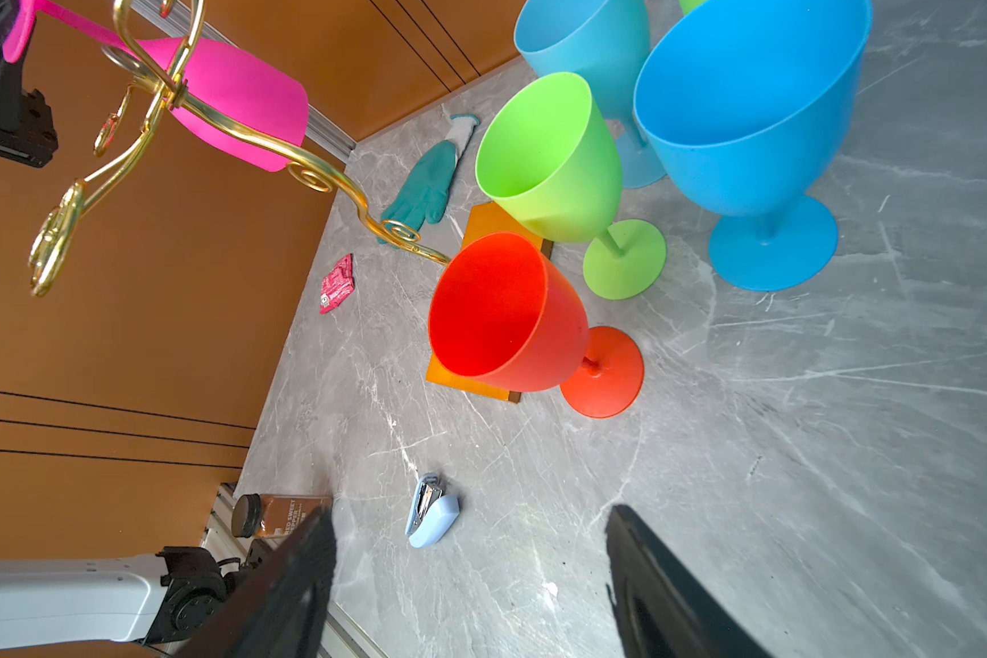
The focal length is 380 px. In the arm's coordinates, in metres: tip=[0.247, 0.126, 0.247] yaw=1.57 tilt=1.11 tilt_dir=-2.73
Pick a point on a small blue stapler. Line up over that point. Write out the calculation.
Small blue stapler: pixel (435, 509)
Spot straight below the gripper: (691, 523)
Gap right in the picture ≈ -0.213 m
Gap up in the picture ≈ 0.013 m
Picture right, in the arm's axes = (cos(yaw), sin(yaw)) = (cos(1.57), sin(1.57)) = (0.001, 1.000)
Picture up, in the arm's axes = (-sin(yaw), cos(yaw)) = (-1.000, 0.001)
Move = gap right × picture right + gap up × picture up = -0.213 × (0.001, 1.000) + 0.013 × (-1.000, 0.001) = (-0.013, -0.213) m
Goal = tip + move = (0.247, 0.126) + (-0.013, -0.213) = (0.234, -0.087) m
Length of the move = √((-0.013)² + (-0.213)²) = 0.213 m
Lined up before the move (within 0.02 m)? 0.213 ≥ 0.02, so no
